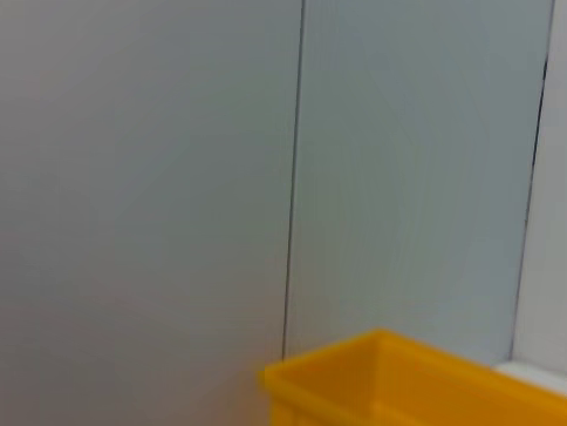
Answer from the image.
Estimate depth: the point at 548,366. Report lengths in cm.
around 84.6 cm
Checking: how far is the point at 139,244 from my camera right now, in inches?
around 17.7 in
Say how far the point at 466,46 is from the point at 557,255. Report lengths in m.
around 0.283 m
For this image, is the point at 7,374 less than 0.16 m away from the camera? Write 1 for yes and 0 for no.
0
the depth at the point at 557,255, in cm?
around 82.6 cm
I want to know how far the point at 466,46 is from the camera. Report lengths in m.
around 0.685 m
